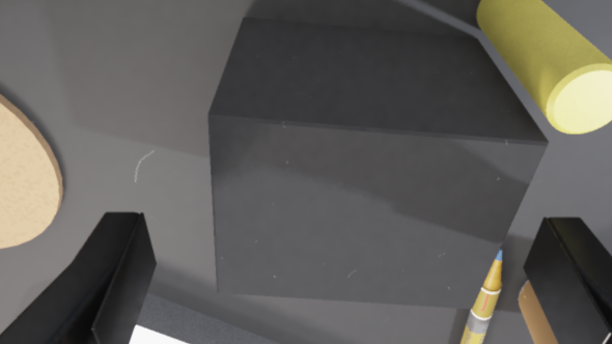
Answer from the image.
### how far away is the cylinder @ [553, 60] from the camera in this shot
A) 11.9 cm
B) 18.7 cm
A

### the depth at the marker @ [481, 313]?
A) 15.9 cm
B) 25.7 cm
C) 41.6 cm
B

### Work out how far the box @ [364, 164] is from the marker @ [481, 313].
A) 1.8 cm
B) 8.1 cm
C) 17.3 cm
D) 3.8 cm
C

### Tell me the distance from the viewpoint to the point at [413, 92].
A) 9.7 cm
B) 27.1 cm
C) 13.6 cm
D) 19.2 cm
C

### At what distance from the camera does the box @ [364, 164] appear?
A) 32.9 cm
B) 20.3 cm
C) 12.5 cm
C

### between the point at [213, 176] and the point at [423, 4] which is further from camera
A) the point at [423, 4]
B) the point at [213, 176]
A

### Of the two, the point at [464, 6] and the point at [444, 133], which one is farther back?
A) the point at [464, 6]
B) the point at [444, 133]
A

